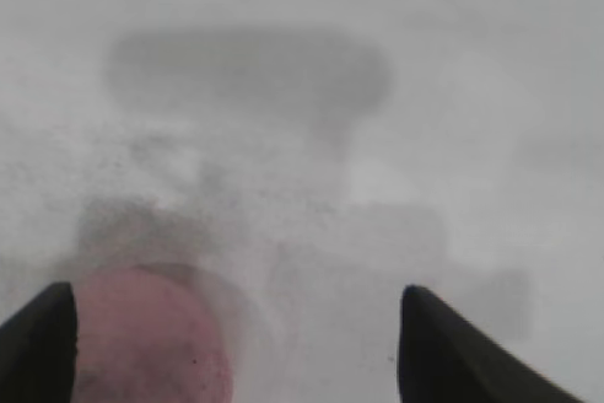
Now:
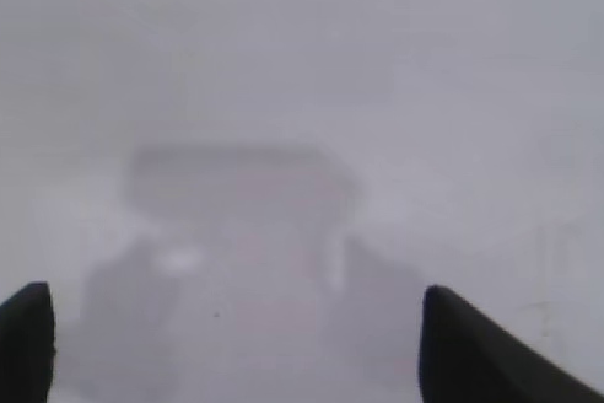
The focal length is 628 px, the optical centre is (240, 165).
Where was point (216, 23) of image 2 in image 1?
out of view
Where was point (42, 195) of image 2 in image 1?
[476, 58]
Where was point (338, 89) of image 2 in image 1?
out of view
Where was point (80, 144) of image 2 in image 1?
[541, 12]
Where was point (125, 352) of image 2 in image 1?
[503, 262]
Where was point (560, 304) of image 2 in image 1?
out of view
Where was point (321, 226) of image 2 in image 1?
out of view
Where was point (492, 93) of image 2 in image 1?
out of view
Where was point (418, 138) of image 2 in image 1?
out of view
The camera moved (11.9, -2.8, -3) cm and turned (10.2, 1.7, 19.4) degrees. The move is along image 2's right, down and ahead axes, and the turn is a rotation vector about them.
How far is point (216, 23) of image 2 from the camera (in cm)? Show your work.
Match in image 1: out of view, so can't triangulate
Depth by eye ≈ 21.9 cm
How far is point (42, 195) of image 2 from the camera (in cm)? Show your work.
Match in image 1: (476, 58)
Lens distortion: small
With the camera's turn undone = (476, 58) rotated by (-10.2, -1.7, -19.4) degrees = (421, 103)
Parallax in x = 421 - 42 = 379 px
Pixels from centre = 421 - 240 = 181 px
Depth = (focal length * move right - pixels from centre * move ahead) / parallax = (628 * 11.9 - 181 * (-3)) / 379 = (7473.2 - (-543)) / 379 = 8016.2 / 379 = 21.2 cm
